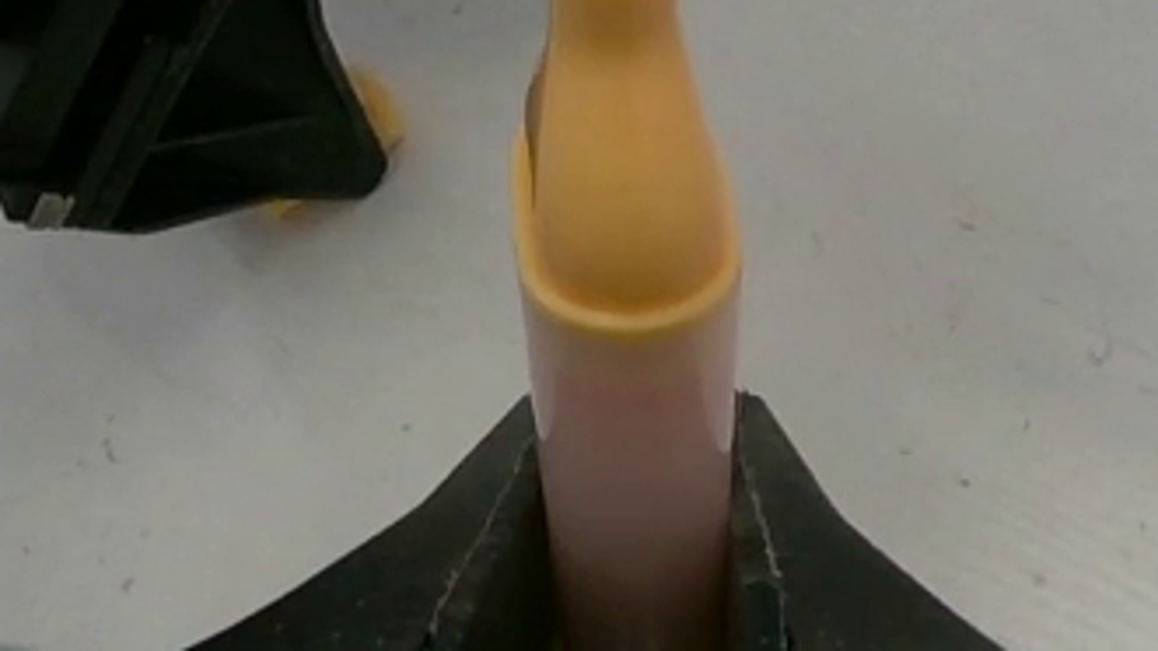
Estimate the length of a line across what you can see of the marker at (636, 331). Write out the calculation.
Actual size ~ 1.4 cm
Endpoints: (530, 343), (735, 320)
Size in the image = sqrt((735 - 530)**2 + (343 - 320)**2) = 206 px
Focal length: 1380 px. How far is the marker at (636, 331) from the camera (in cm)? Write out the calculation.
Depth = focal length * actual size / size in the image = 1380 * 1.4 / 206 = 9.4 cm
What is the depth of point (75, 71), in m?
0.240
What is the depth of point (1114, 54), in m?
0.310
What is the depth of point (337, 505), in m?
0.304
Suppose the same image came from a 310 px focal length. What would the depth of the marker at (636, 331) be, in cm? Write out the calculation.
Depth = focal length * actual size / size in the image = 310 * 1.4 / 206 = 2.1 cm
